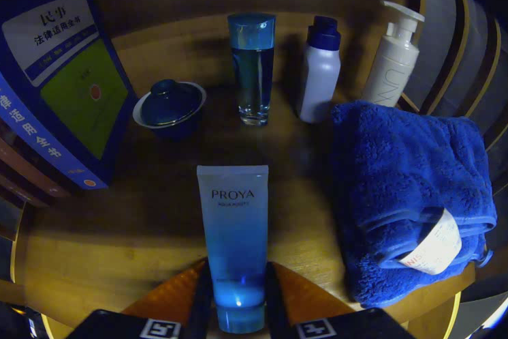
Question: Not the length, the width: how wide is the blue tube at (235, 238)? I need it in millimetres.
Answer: roughly 33mm

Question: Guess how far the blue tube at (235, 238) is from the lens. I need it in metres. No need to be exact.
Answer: roughly 0.11m

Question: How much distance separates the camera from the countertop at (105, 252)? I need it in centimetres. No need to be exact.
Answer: roughly 19cm

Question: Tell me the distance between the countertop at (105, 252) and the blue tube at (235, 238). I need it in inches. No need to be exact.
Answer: roughly 6in

